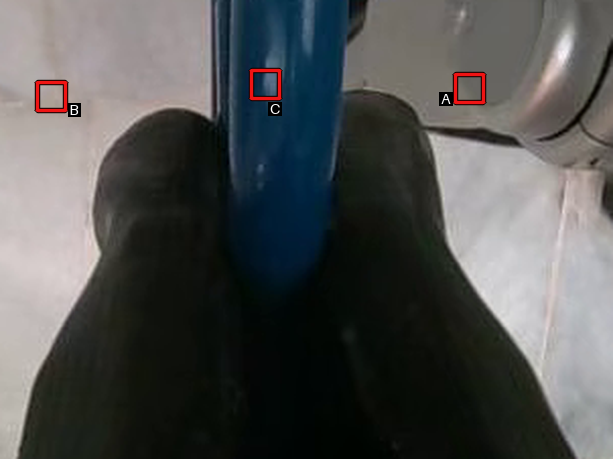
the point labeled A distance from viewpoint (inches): 11.4
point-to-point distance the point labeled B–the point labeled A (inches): 14.6
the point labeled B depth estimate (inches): 22.5
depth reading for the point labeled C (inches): 2.5
